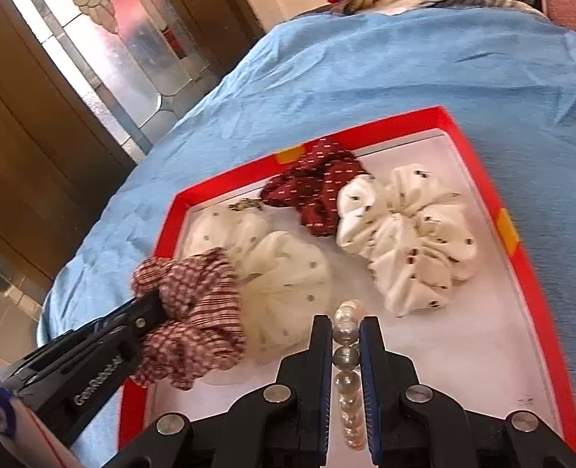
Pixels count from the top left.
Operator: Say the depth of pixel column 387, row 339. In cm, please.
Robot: About 17.7 centimetres from the camera.
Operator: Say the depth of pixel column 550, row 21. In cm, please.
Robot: About 31.7 centimetres from the camera.
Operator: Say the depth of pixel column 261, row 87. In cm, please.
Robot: About 49.9 centimetres from the camera.
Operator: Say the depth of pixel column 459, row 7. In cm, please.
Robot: About 39.1 centimetres from the camera.
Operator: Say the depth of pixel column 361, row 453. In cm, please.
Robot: About 14.8 centimetres from the camera.
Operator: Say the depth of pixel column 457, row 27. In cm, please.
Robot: About 36.0 centimetres from the camera.
